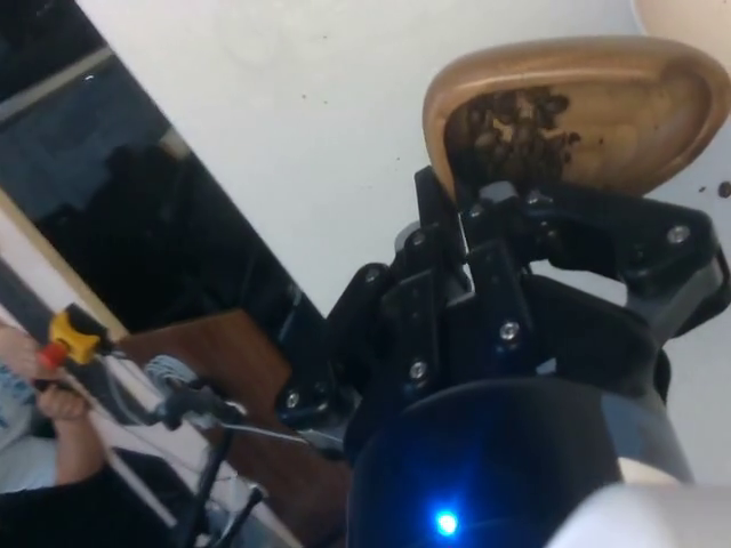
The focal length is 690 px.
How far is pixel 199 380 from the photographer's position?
1.081m

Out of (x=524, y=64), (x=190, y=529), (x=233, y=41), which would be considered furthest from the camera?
(x=190, y=529)

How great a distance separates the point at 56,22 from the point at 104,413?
2.616 ft

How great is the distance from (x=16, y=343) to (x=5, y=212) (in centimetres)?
38.5

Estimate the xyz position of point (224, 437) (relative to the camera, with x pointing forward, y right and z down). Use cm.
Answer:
(108.8, -22.4, 23.7)

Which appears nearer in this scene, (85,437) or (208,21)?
(208,21)

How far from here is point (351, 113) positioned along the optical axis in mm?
541

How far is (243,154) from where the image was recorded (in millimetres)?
637

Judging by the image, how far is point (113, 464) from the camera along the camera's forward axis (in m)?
1.739

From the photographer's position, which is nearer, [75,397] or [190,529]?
[190,529]

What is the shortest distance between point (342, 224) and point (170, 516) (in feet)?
4.509

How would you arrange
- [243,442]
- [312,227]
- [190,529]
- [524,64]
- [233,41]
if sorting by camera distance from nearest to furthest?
[524,64] → [233,41] → [312,227] → [190,529] → [243,442]

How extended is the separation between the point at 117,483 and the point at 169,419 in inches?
31.33

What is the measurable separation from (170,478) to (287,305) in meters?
0.861

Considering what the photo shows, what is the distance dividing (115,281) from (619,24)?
1442mm

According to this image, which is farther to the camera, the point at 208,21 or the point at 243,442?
the point at 243,442

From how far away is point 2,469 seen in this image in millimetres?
1652

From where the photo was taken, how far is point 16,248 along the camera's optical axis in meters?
1.182

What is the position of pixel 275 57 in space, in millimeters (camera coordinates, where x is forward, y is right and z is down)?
(543, -72, -178)

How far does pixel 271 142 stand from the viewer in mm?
609

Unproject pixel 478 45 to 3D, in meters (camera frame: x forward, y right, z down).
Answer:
(0.450, 0.071, -0.155)

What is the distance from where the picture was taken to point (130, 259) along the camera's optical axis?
160.5 cm

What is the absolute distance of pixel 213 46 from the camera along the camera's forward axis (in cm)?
56.9
